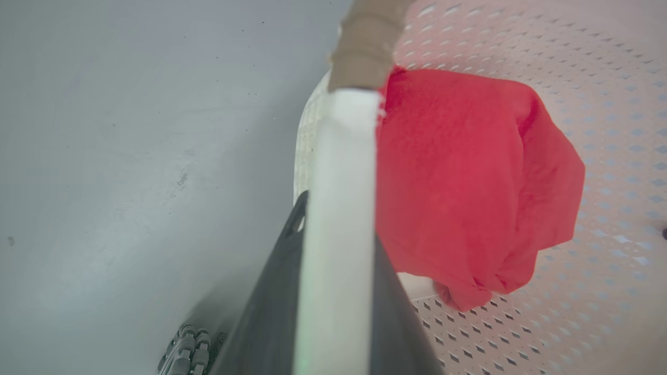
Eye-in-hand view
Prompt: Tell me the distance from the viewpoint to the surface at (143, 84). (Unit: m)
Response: It's about 0.334 meters away.

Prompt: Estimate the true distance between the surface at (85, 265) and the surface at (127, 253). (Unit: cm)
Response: approx 5.4 centimeters

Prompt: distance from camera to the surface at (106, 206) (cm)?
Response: 34.4 centimeters.

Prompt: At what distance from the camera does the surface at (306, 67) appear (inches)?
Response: Somewhere near 14.7 inches.

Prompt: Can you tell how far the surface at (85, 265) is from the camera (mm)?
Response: That's 347 millimeters.

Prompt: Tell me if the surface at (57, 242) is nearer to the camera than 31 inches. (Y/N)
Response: Y

